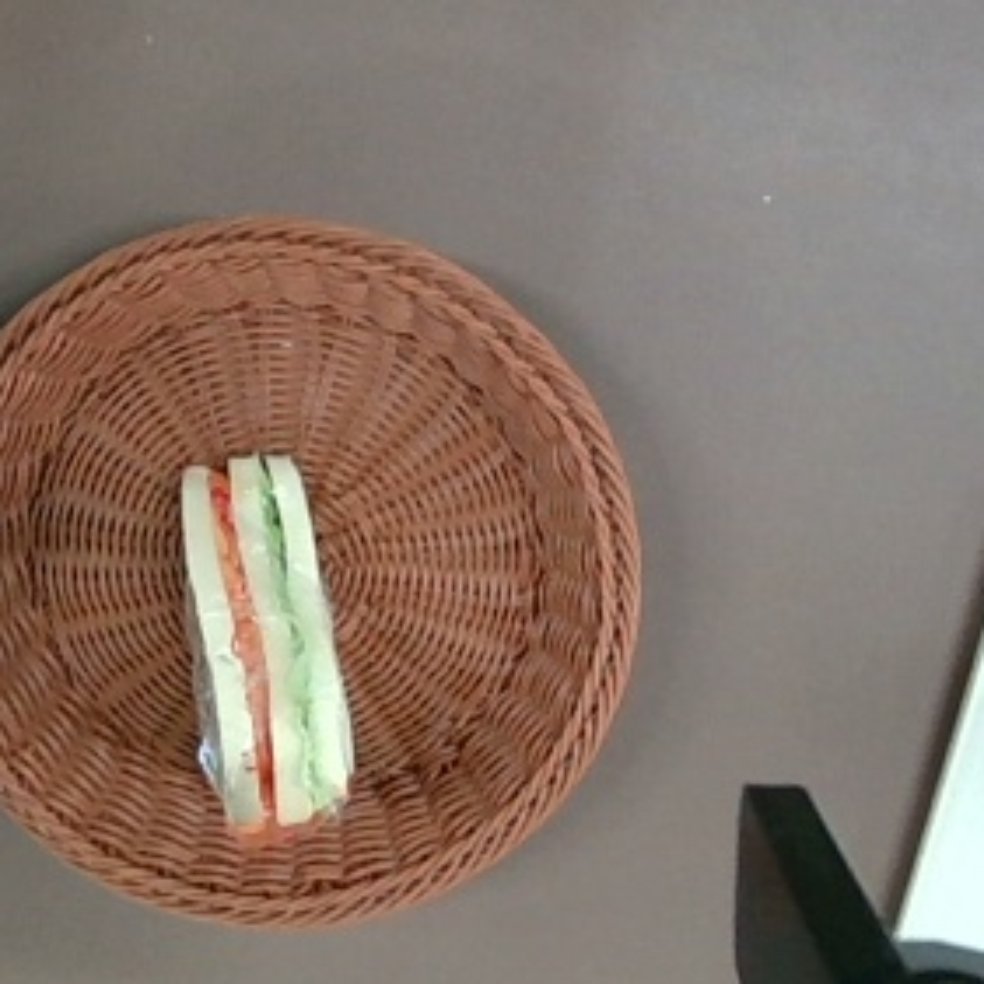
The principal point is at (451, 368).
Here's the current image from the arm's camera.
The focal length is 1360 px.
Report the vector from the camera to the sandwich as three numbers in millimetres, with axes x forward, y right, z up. (510, -69, -112)
